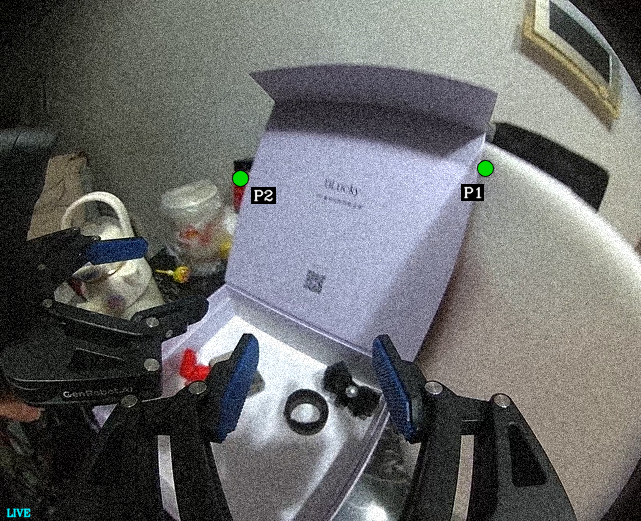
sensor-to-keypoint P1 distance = 147 millimetres
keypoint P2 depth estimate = 422 millimetres
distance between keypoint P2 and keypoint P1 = 398 millimetres
